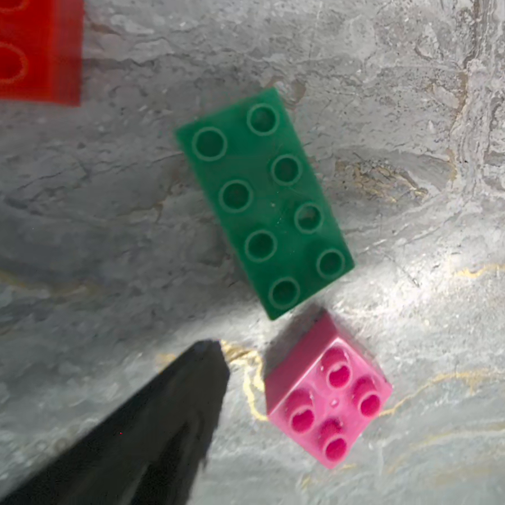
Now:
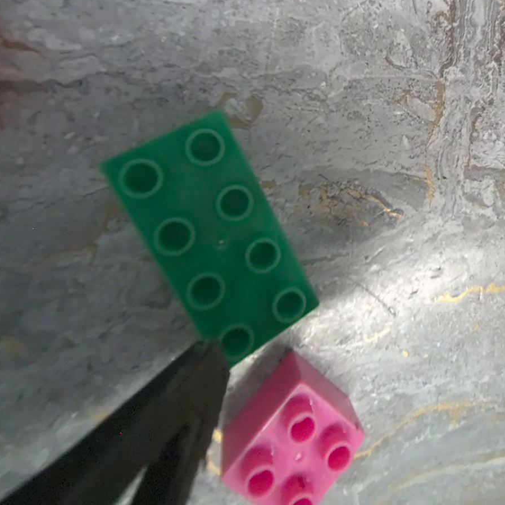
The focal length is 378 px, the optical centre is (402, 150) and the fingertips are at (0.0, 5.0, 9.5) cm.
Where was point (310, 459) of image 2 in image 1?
[345, 405]
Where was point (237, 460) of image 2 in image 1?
[281, 402]
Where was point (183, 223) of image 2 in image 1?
[243, 185]
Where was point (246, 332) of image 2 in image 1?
[293, 285]
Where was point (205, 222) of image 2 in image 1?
[261, 185]
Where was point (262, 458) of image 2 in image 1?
[303, 399]
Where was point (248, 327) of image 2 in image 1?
[294, 280]
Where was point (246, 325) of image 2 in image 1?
[293, 279]
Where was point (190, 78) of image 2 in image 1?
[244, 61]
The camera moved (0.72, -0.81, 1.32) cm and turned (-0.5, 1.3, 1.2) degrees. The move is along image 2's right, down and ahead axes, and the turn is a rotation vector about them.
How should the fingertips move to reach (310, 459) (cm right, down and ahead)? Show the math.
Same point in image 1: (345, 405)
Lens distortion: small
Corrected for the turn = (345, 405) rotated by (0.5, -1.3, -1.2) degrees = (342, 402)
Shift in y = 402 - 459 = -57 px
Pixels from centre = 402 - 150 = 252 px
Depth = (focal length · move down - pixels from centre · move ahead) / shift = (378 · (-0.81) - 252 · 1.32) / (-57) = (-306.18 - 332.64) / (-57) = -638.82 / (-57) = 11.2 cm
Right of the camera ≈ -2.7 cm
Down from the camera ≈ 8.6 cm
From the fingertips = (right, down, depth) - fingertips = (-2.7, 8.6, 11.2) - (0.0, 5.0, 9.5) = (-2.7, 3.6, 1.7) cm
Between the fingers? no
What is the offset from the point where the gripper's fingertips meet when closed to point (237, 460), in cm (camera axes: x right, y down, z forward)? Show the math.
Same point in image 1: (281, 402)
Lens distortion: small
Corrected for the turn = (281, 402) rotated by (0.5, -1.3, -1.2) degrees = (278, 402)
Shift in y = 402 - 460 = -58 px
Pixels from centre = 402 - 150 = 252 px
Depth = (focal length · move down - pixels from centre · move ahead) / shift = (378 · (-0.81) - 252 · 1.32) / (-58) = (-306.18 - 332.64) / (-58) = -638.82 / (-58) = 11.0 cm
Right of the camera ≈ -4.8 cm
Down from the camera ≈ 8.5 cm
From the fingertips = (right, down, depth) - fingertips = (-4.8, 8.5, 11.0) - (0.0, 5.0, 9.5) = (-4.8, 3.5, 1.5) cm
Between the fingers? no
